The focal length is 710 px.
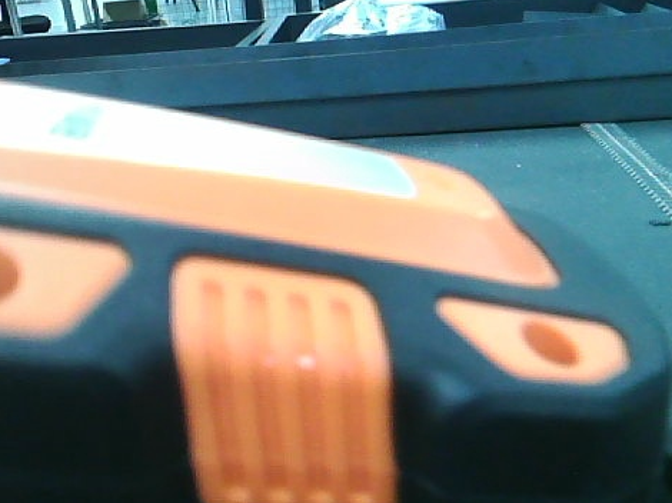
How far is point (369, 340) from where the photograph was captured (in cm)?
6.6

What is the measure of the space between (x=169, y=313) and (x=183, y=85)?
63.9 centimetres

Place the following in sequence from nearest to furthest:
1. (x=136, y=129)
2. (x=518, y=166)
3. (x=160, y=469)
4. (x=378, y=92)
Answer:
(x=160, y=469), (x=136, y=129), (x=518, y=166), (x=378, y=92)

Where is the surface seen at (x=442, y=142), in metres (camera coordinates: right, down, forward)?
(0.095, -0.099, 0.647)

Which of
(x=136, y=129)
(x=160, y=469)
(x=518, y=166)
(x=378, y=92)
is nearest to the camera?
(x=160, y=469)

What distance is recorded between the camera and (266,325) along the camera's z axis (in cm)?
6.4

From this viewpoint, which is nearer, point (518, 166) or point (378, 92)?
point (518, 166)

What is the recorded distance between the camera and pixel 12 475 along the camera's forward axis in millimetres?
59

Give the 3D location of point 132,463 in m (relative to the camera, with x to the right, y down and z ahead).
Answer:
(-0.018, 0.018, 0.061)

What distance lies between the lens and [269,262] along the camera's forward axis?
70 millimetres

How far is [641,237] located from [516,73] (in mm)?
247

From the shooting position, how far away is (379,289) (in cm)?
7.0

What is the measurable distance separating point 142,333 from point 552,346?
0.127 feet

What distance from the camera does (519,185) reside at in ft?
1.786

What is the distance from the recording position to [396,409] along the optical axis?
0.066 meters

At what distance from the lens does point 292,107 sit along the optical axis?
670mm

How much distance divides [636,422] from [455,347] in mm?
18

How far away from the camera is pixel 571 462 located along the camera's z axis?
0.066 meters

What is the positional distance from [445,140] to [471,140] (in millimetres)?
23

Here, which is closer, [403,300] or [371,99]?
[403,300]

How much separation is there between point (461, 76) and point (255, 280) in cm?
61.7

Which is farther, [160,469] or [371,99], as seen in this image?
[371,99]

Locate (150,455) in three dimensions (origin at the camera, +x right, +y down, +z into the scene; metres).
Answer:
(-0.016, 0.018, 0.061)
